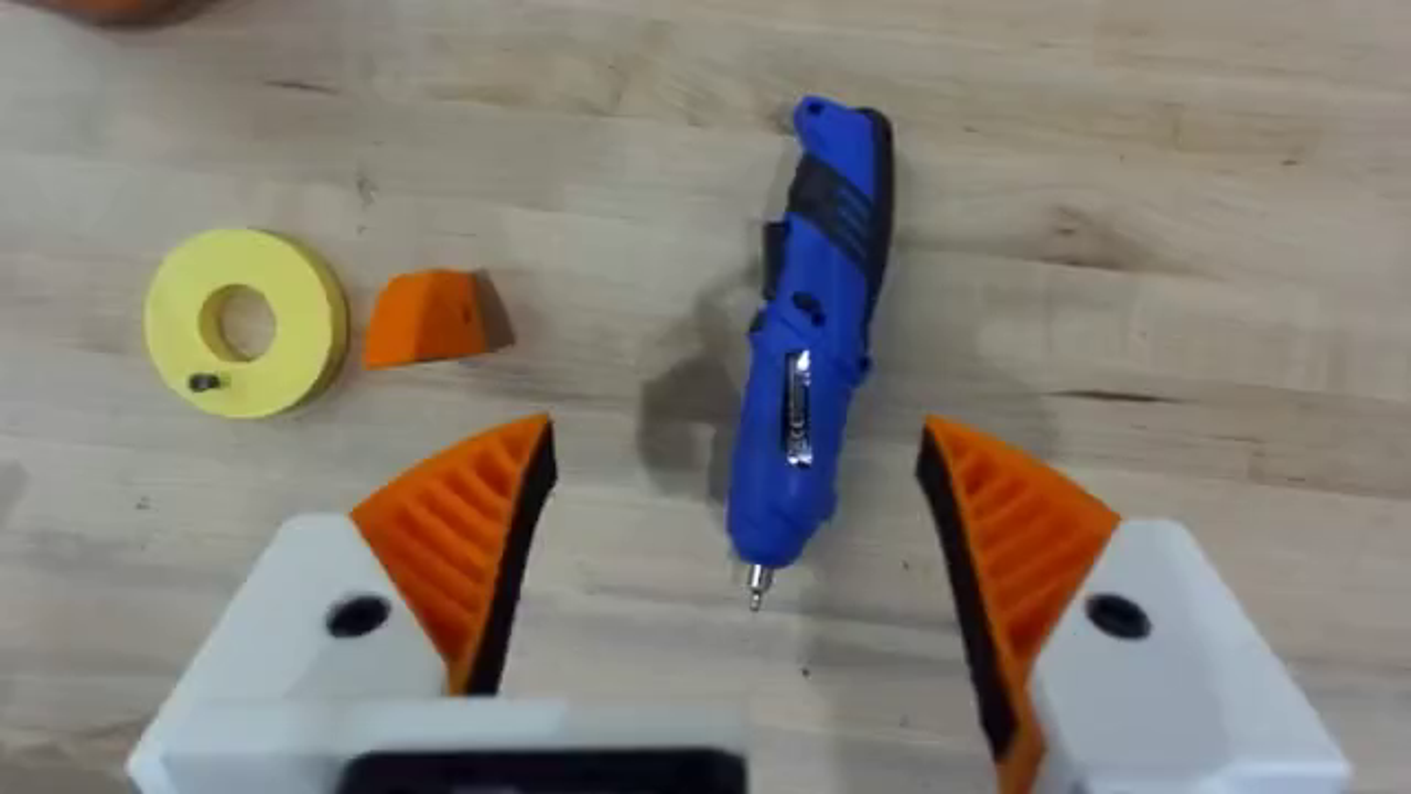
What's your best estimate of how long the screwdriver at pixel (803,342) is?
0.224 metres

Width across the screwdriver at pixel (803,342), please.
0.055 metres

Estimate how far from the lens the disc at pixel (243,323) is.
0.392 metres

